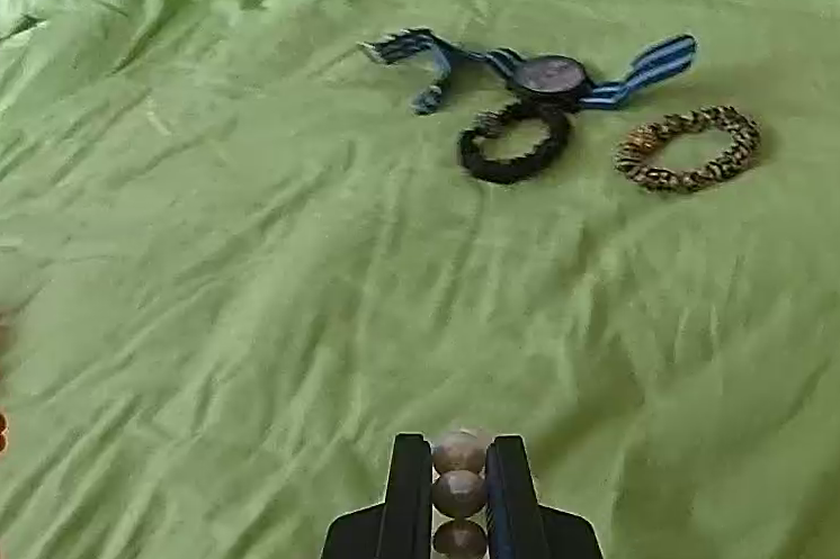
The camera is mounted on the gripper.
For the black scrunchie, the width is 5.9 cm.
The camera is separated from the black scrunchie by 31.9 cm.
